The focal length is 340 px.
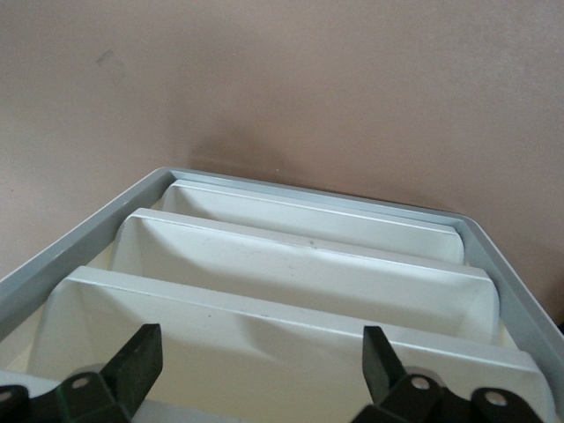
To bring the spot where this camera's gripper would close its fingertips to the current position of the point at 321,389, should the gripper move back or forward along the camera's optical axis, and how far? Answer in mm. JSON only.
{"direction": "forward", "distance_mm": 20}

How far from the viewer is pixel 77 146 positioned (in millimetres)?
338

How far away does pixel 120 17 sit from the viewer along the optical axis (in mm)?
276

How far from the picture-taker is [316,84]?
0.887 feet

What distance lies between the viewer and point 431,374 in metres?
0.164

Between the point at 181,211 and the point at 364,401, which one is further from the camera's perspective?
the point at 181,211

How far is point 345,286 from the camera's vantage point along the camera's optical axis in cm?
23.4

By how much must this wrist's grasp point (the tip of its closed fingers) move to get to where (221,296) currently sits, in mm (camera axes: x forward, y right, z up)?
(15, -23, 19)

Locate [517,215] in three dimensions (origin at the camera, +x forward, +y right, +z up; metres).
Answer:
(0.286, 0.197, 0.000)

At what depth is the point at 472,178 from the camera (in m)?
0.280

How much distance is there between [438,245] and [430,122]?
0.100m

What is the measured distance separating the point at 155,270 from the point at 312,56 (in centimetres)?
20.1

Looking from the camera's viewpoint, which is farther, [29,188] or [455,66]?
[29,188]

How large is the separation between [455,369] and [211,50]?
27.5 centimetres

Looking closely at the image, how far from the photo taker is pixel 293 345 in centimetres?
17.5

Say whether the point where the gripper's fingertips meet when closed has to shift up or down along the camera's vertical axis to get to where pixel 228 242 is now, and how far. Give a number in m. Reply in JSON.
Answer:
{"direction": "up", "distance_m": 0.043}

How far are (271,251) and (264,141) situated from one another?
0.110 metres

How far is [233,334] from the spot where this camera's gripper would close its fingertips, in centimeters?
2.2

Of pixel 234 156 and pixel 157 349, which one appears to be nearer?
pixel 157 349

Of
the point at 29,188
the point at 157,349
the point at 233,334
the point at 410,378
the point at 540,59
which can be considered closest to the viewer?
the point at 410,378

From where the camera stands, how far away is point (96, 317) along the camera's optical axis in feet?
0.619

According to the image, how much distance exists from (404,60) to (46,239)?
1.404 ft

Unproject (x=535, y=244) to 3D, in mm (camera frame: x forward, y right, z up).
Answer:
(294, 218, -25)

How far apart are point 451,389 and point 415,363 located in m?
0.024

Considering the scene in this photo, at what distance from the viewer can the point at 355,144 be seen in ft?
0.938

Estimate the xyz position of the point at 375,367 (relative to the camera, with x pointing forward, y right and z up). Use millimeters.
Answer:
(130, 35, -58)

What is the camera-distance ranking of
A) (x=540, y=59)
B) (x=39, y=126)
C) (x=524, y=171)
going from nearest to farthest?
(x=540, y=59)
(x=524, y=171)
(x=39, y=126)
